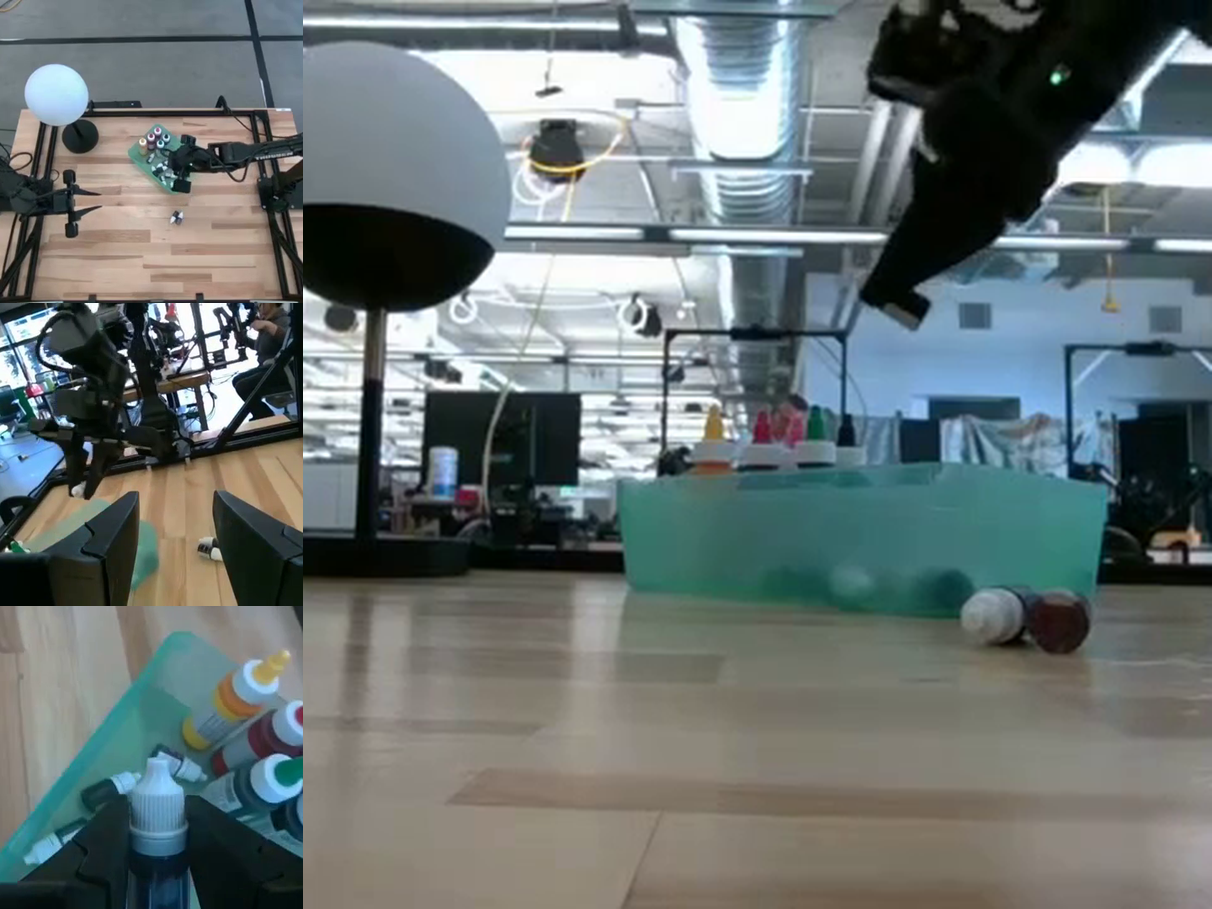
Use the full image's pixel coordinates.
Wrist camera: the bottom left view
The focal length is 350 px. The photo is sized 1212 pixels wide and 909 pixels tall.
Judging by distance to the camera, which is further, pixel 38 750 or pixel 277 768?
pixel 38 750

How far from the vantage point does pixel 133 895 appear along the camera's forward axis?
0.317 ft

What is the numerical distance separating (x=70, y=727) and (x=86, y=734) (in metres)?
0.015

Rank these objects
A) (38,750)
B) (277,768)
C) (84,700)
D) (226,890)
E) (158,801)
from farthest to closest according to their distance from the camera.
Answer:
1. (84,700)
2. (38,750)
3. (277,768)
4. (158,801)
5. (226,890)

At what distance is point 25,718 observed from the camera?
0.903 ft

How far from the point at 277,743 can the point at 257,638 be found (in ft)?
0.654

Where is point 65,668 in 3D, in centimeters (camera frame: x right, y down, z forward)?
(-7.6, -7.9, 30.4)

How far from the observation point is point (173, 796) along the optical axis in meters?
0.096

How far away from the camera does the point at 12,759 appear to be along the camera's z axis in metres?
0.261

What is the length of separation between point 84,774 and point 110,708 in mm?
66

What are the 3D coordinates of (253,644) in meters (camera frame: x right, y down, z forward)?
(0.111, -0.124, 0.391)

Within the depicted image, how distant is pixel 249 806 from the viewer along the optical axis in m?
0.230

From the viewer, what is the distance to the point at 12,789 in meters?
0.253

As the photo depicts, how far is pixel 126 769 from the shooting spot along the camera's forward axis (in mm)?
288

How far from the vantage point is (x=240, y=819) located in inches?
9.90

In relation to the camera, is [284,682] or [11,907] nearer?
[11,907]

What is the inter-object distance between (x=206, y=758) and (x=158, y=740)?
0.045 m

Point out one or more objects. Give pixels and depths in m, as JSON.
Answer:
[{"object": "dark bottle", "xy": [155, 865], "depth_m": 0.094}]
